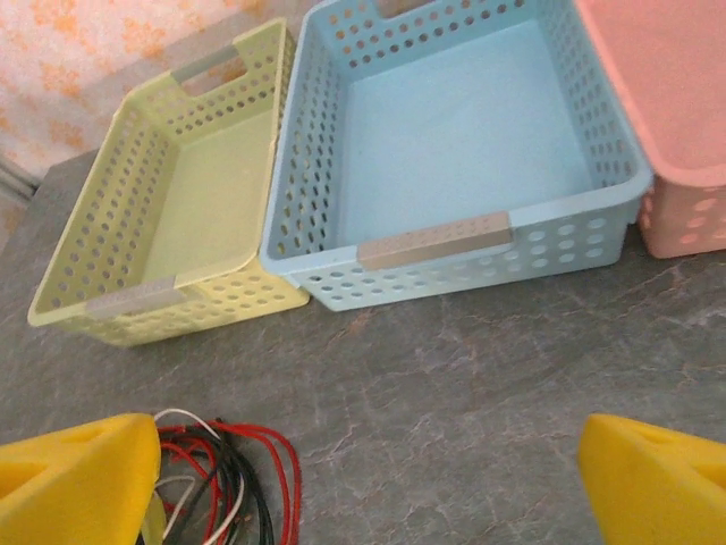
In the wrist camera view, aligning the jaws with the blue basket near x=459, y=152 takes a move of 74 mm to the right and 1 mm up.
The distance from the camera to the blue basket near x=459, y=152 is 356 mm.
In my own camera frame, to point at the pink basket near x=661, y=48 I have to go up.
